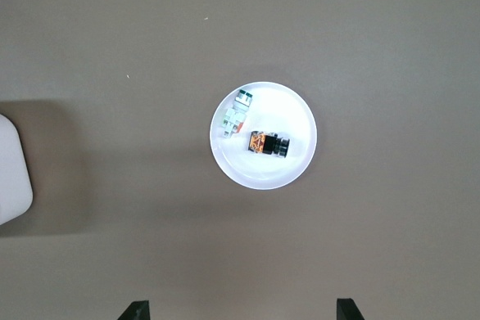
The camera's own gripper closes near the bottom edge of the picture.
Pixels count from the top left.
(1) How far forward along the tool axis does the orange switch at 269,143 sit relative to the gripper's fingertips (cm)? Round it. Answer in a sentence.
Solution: In the pointing direction, the distance still to close between the jaws and the orange switch at 269,143 is 39 centimeters.
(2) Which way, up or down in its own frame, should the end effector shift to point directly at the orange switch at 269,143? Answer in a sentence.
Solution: To aim directly at the orange switch at 269,143, the end effector must shift, in its own frame, up.
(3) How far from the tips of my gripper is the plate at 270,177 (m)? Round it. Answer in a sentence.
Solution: The distance separating the plate at 270,177 from the fingertips is 0.42 meters.
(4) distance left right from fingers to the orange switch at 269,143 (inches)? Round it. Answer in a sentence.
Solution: The off-center distance of the orange switch at 269,143 from the gripper centerline is 1 inch to the right.
